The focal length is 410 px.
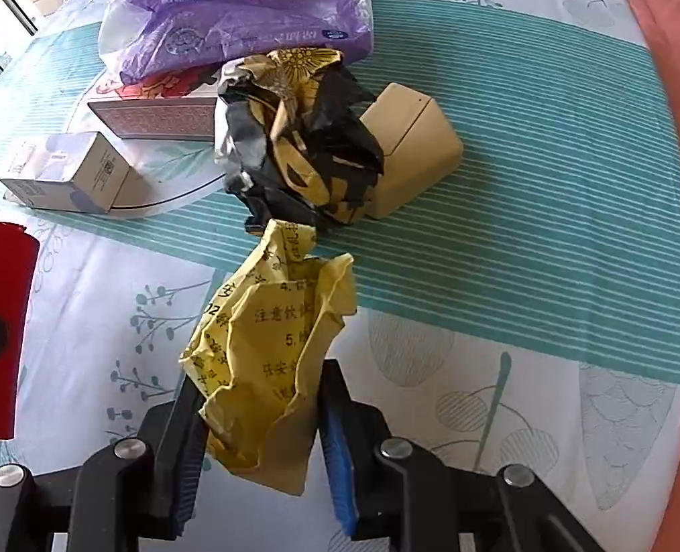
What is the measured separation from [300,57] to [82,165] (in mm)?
136

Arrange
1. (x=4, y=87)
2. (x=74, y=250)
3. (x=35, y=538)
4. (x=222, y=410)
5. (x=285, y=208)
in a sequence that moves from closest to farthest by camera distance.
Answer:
(x=35, y=538)
(x=222, y=410)
(x=285, y=208)
(x=74, y=250)
(x=4, y=87)

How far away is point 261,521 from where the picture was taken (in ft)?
0.47

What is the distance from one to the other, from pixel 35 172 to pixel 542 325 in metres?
0.28

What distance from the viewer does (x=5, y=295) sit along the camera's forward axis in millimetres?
129

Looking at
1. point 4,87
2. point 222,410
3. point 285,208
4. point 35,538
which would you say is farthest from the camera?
point 4,87

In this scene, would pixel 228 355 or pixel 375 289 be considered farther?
pixel 375 289

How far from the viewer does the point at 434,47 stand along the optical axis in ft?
0.75

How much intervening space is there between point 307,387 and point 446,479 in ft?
0.14

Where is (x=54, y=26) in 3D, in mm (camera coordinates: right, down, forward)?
(-355, -328, 366)

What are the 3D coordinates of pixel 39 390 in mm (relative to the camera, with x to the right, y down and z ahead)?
(-159, 65, 174)

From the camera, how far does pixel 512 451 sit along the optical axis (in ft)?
0.46

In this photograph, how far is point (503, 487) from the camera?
0.244 feet

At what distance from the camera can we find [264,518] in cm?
14.2

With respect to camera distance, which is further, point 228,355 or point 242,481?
point 242,481

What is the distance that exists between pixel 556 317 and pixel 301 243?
11.6cm

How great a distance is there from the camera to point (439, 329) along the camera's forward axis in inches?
6.47

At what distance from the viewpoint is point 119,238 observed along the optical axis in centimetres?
20.5

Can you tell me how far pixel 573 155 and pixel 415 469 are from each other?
0.607 ft

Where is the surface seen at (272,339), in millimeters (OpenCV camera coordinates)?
(-17, 16, 105)

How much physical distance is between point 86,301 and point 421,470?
0.632 feet

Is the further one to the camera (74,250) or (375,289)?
(74,250)

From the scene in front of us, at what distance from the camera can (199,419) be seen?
93mm
